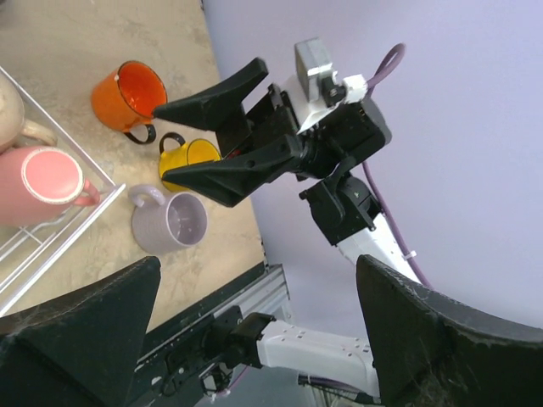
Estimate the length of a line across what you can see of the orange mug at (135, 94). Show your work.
Physical size ~ 11.3 cm
Edge pixels: (115, 129), (151, 68)
Size in pixels = sqrt((151 - 115)**2 + (129 - 68)**2) = 71 px
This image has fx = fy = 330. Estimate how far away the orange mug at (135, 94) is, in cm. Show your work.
Depth = focal length * physical size / size in pixels = 330 * 11.3 / 71 = 52.5 cm
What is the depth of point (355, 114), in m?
0.352
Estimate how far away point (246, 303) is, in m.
0.750
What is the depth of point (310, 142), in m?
0.372
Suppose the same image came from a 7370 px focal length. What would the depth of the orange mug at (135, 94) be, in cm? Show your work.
Depth = focal length * physical size / size in pixels = 7370 * 11.3 / 71 = 1173.0 cm
